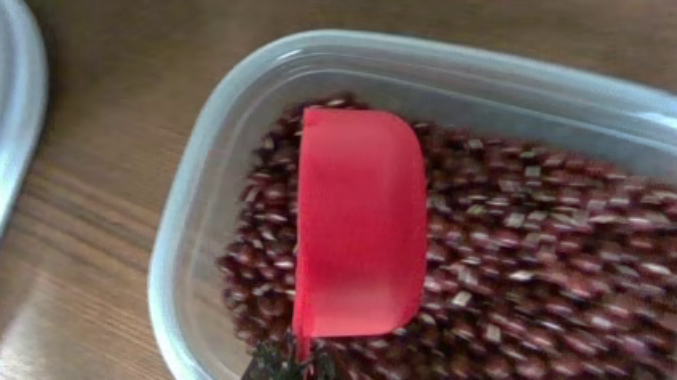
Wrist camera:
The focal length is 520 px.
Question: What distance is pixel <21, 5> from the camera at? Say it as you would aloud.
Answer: two hundred fifty-four millimetres

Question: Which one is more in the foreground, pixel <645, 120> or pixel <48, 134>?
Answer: pixel <645, 120>

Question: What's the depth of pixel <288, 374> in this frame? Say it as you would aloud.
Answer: seventy-eight millimetres

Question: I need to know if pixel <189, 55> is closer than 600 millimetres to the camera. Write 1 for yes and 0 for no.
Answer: 1

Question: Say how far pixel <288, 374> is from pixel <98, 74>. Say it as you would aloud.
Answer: two hundred thirty millimetres

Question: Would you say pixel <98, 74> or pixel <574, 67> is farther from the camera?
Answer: pixel <98, 74>

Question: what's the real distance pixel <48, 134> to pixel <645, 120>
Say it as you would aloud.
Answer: two hundred sixty millimetres

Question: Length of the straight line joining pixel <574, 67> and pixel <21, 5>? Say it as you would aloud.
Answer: two hundred sixty-three millimetres

